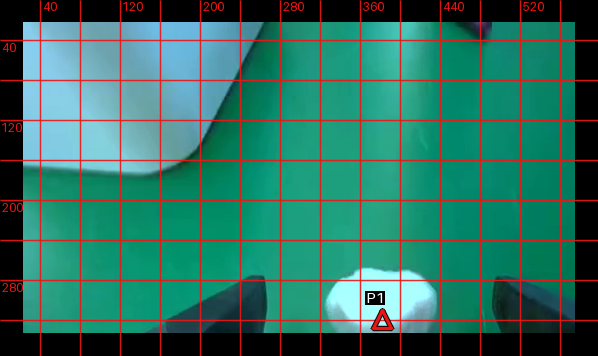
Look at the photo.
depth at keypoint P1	0.101 metres
